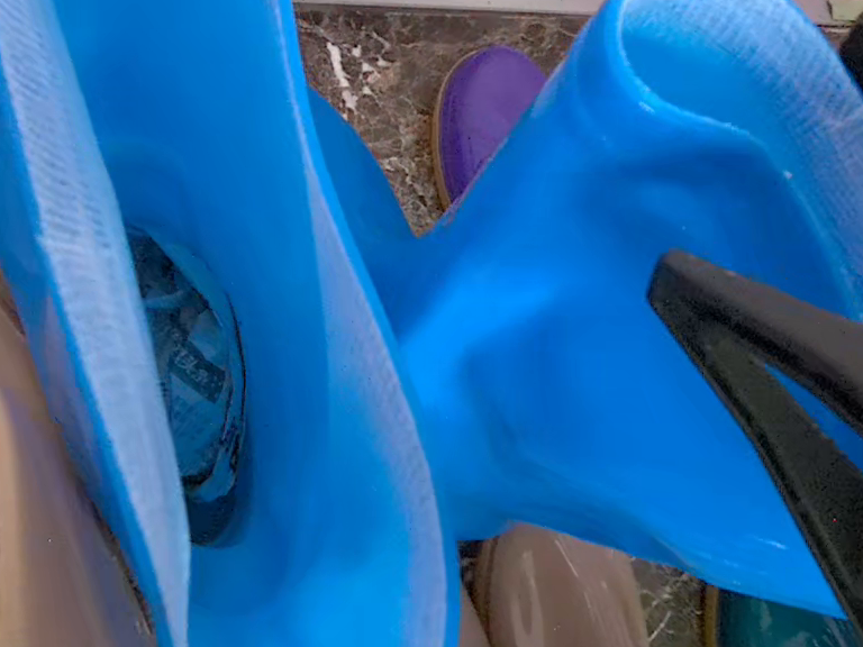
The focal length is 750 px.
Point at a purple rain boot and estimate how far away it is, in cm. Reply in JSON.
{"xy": [489, 90], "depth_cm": 40.4}
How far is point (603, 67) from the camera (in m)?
0.148
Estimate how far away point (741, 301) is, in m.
0.131
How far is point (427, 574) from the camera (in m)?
0.114
